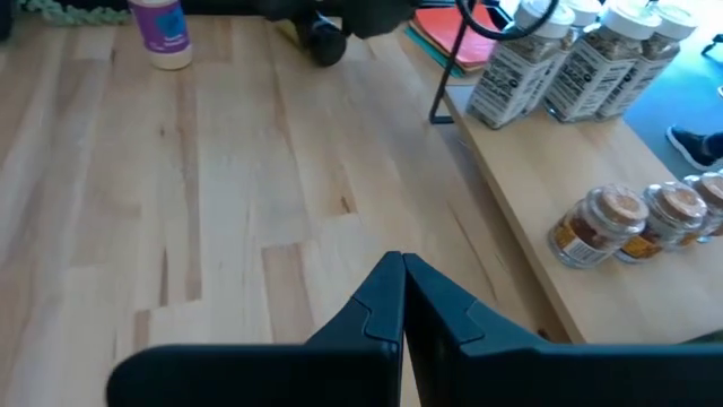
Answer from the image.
Input: Camera-to-spot at (549, 145) range?
Output: around 355 mm
Input: Which sits in front relative to the camera, the spot at (266, 304) or the spot at (379, 123)?
Output: the spot at (266, 304)
Input: I want the one farther from the camera, the spot at (468, 110) or the spot at (682, 318).
Output: the spot at (468, 110)
Input: How far away does the spot at (78, 283) sit from the point where this was shot?
Output: around 251 mm
Input: What is the depth value of the spot at (584, 161)?
Output: around 349 mm
